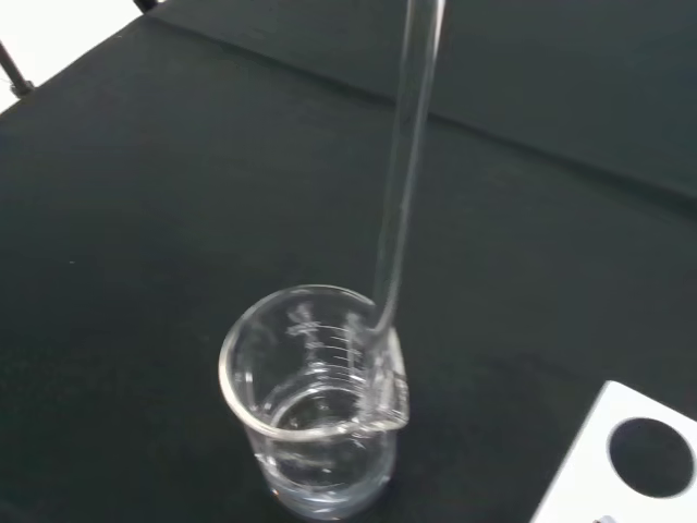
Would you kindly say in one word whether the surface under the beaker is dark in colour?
Yes
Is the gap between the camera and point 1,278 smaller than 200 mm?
No
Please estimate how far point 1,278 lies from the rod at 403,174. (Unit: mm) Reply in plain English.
In the real scene, point 1,278 and the rod at 403,174 are separated by 260 mm, point to point.
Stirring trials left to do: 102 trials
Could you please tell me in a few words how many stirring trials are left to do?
102 trials
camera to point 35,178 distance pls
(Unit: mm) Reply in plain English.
Point 35,178 is at a depth of 466 mm.
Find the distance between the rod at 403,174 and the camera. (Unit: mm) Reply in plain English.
The z-distance from the camera to the rod at 403,174 is 445 mm.
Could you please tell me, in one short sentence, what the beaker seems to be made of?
The beaker seems to be made of clear glass.
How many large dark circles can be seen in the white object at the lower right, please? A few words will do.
One dark circle
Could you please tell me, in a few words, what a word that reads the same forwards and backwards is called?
A palindrome
